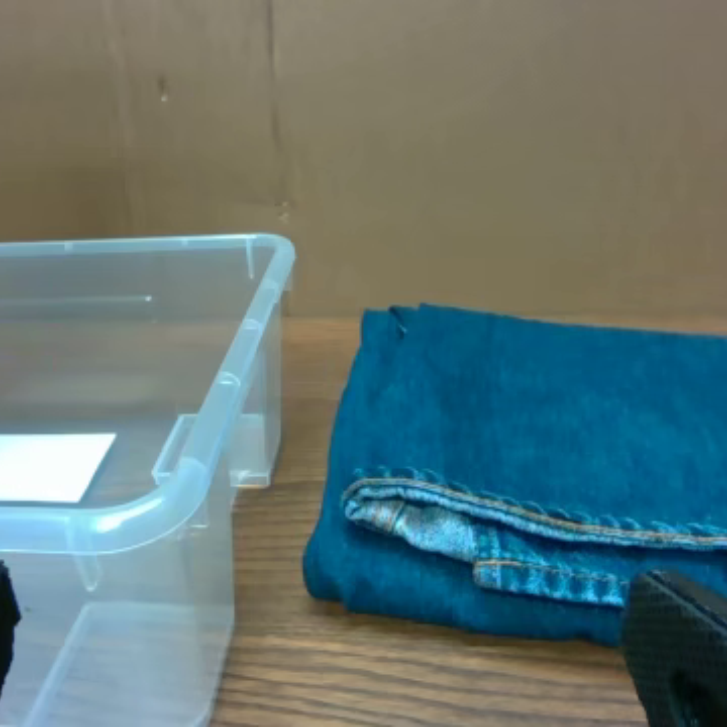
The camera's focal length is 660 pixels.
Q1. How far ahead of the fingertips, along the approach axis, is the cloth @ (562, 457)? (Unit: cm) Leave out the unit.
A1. 21.7

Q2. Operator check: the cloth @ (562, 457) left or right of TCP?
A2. right

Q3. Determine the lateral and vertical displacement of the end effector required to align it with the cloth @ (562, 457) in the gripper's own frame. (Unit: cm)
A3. right by 12.6 / down by 11.5

